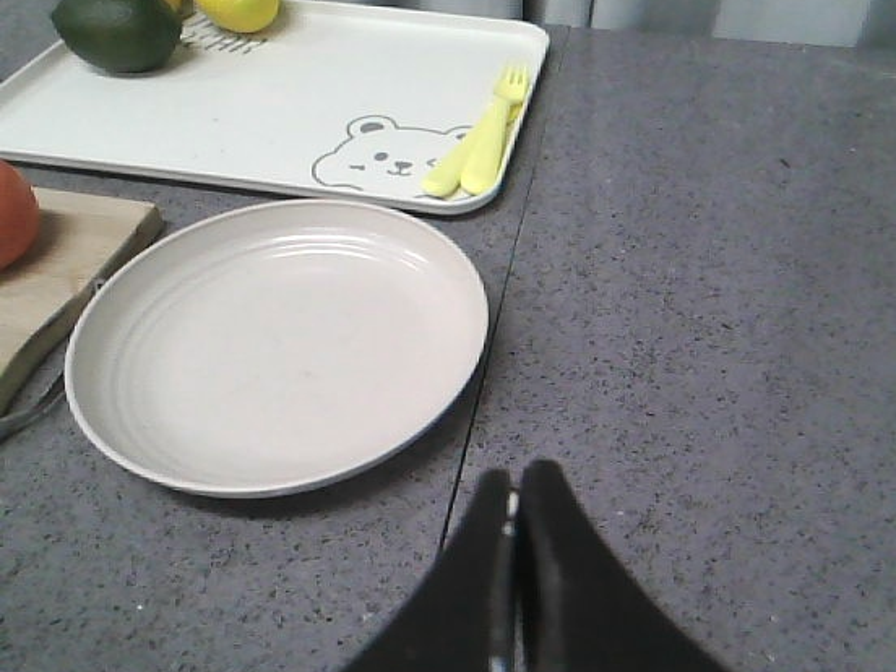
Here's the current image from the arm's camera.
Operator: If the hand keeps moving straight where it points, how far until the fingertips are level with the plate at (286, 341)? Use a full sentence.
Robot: In the gripper's forward direction, the gap from the tips to the plate at (286, 341) measures 28.5 cm.
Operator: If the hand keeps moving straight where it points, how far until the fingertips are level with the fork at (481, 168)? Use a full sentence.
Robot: In the gripper's forward direction, the gap from the tips to the fork at (481, 168) measures 41.8 cm.
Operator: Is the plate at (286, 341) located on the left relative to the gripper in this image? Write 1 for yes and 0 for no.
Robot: 1
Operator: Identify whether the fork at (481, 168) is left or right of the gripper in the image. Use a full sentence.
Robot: From the hand's current position, the fork at (481, 168) is to the left.
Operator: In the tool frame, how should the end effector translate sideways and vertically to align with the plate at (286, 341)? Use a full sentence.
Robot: To line the gripper up with the plate at (286, 341) in its own frame, it should move 12.4 cm left and 9.2 cm down.
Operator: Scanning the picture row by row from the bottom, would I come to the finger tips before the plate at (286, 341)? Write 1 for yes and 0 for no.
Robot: 1.
